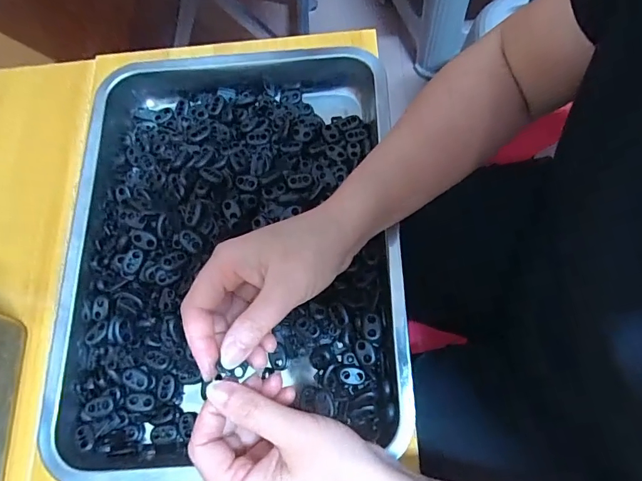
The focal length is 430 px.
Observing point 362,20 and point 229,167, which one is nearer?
point 229,167

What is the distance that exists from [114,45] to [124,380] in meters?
1.27

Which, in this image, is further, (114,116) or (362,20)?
(362,20)

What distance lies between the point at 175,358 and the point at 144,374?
25 mm

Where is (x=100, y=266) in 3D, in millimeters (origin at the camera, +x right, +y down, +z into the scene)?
(-184, 22, 372)

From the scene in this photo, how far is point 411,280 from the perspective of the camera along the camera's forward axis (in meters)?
0.41

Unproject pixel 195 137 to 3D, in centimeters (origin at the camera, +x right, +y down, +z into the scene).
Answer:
(-11.3, -9.3, 39.9)

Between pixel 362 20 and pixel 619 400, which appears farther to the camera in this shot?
pixel 362 20

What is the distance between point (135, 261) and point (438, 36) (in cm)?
98.3

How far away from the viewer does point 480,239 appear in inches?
15.37

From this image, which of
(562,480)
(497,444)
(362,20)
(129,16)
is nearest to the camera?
(562,480)

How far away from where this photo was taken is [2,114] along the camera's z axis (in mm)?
502

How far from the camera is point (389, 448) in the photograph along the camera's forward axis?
285mm

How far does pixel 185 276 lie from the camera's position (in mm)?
355

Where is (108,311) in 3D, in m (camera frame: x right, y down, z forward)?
(-0.175, 0.058, 0.367)

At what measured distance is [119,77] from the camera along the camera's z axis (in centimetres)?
42.8

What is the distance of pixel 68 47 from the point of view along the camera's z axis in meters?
1.27

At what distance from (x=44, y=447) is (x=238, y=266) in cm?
22.3

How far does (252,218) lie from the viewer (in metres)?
0.36

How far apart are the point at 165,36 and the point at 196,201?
1.21 meters

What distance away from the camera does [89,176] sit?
398 mm

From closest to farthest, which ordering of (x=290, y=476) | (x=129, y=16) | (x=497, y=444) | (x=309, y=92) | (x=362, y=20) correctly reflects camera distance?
(x=290, y=476) → (x=497, y=444) → (x=309, y=92) → (x=129, y=16) → (x=362, y=20)

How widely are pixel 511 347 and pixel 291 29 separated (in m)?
1.23
